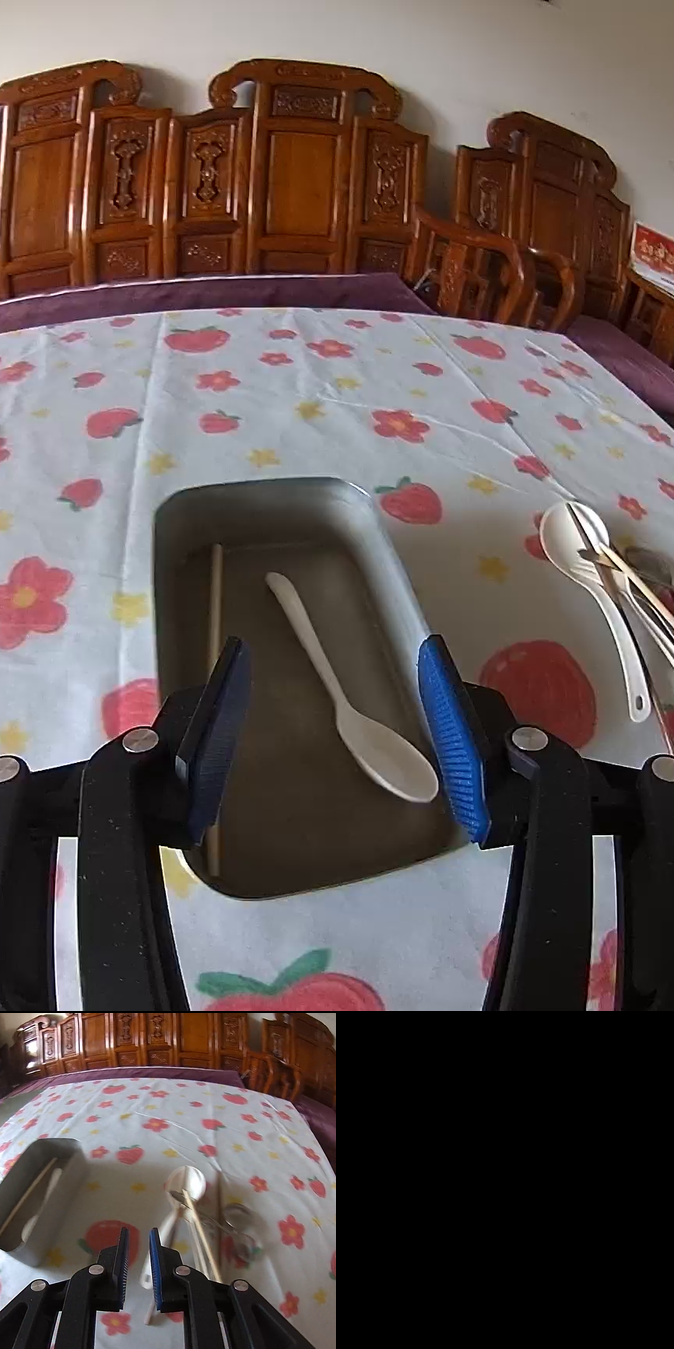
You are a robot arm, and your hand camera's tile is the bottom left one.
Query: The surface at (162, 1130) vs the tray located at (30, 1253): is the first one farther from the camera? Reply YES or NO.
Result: YES
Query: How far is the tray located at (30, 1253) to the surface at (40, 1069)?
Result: roughly 176.9 cm
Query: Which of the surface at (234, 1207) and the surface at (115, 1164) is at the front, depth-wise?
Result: the surface at (234, 1207)
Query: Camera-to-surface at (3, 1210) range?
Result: roughly 21.9 cm
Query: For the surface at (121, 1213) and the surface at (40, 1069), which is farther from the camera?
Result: the surface at (40, 1069)
